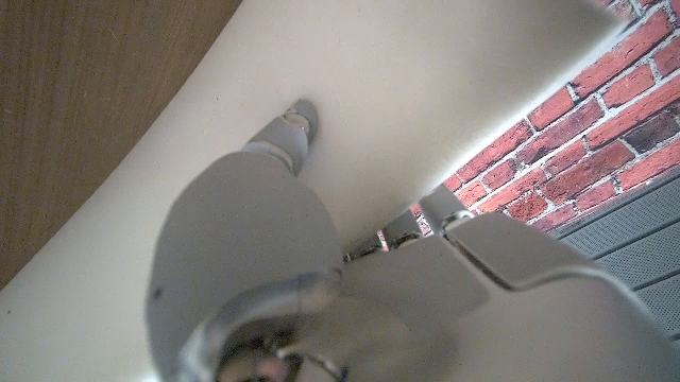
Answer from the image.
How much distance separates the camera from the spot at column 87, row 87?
22.3 cm
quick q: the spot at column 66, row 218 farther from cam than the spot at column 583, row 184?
no
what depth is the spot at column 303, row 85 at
13.8 cm
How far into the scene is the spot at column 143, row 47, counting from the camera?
24.0 cm
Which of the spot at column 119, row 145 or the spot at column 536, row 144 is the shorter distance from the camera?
the spot at column 119, row 145
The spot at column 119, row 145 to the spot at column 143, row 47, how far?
14.5 cm
